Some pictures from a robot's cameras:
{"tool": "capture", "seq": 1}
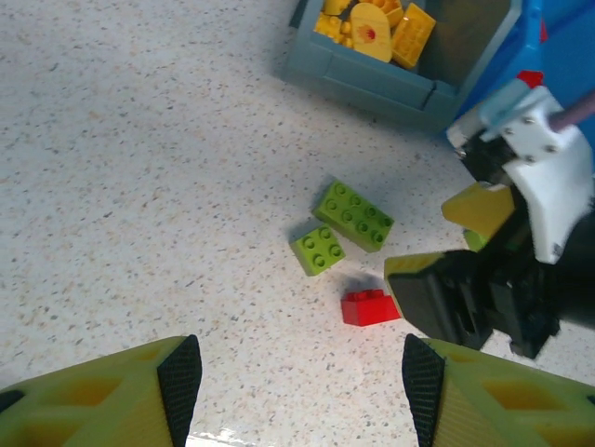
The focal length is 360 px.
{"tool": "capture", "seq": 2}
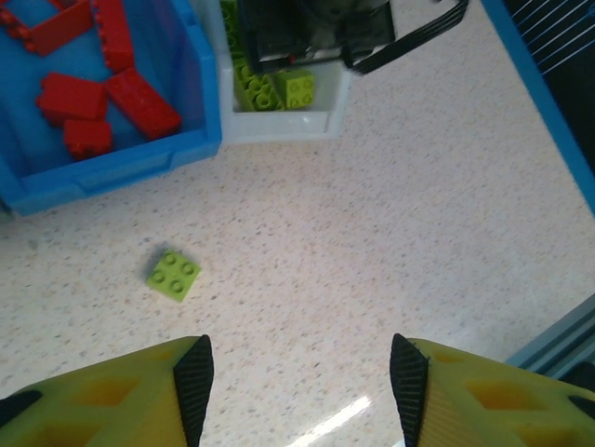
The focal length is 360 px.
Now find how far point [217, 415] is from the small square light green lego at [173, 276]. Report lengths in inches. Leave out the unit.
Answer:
4.6
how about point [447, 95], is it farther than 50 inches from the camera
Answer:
No
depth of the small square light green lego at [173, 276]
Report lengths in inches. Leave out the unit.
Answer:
11.3
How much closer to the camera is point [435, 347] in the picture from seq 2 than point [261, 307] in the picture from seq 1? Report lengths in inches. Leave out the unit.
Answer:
8.0
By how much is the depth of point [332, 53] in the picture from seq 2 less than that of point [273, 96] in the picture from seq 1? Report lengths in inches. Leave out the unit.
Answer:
2.9
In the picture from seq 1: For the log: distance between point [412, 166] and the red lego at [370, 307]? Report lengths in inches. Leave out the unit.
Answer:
6.0
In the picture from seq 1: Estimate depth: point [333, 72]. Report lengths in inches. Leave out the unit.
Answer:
11.2
